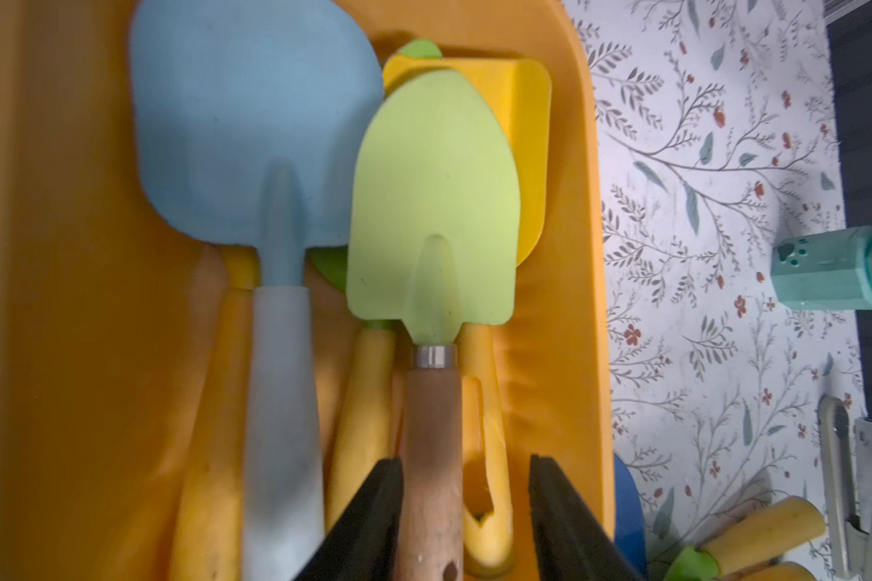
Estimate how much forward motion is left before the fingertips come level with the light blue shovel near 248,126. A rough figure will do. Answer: about 6 cm
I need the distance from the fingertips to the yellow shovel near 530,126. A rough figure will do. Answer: about 13 cm
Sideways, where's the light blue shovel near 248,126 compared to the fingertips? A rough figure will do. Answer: left by 7 cm
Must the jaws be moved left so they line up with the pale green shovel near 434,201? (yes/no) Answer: yes
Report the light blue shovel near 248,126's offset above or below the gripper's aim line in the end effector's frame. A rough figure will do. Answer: up by 8 cm
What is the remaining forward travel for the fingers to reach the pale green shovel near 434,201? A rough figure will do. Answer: about 7 cm
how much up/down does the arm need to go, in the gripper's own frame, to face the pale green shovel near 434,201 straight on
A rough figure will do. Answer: up by 6 cm
